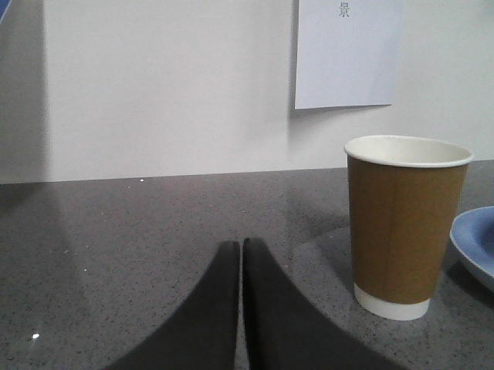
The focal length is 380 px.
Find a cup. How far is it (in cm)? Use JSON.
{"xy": [405, 179], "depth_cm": 25.2}
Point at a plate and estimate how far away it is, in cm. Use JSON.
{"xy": [472, 230], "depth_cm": 40.3}
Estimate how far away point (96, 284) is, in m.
0.352
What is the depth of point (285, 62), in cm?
65.1
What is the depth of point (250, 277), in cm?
9.4
